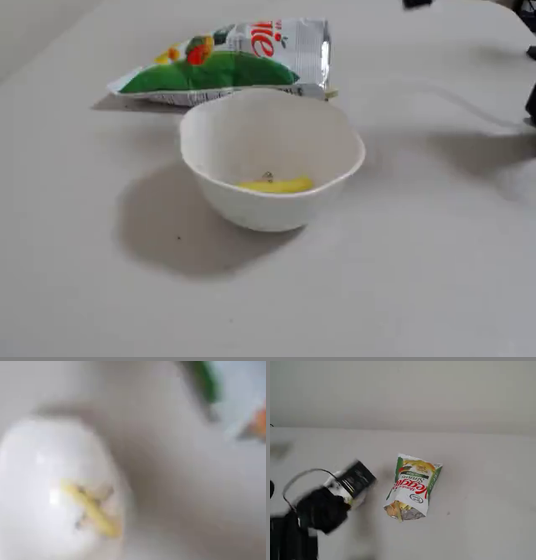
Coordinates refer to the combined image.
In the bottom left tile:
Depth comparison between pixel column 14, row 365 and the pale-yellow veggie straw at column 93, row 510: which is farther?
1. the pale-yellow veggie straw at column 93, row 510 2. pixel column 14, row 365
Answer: 2
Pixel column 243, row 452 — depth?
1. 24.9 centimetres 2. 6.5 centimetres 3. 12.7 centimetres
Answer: 1
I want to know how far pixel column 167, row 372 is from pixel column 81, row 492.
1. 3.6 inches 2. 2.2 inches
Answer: 1
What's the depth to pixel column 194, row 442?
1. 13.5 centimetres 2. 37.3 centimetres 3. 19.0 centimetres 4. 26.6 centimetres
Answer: 4
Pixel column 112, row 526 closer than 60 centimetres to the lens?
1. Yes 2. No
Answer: 1
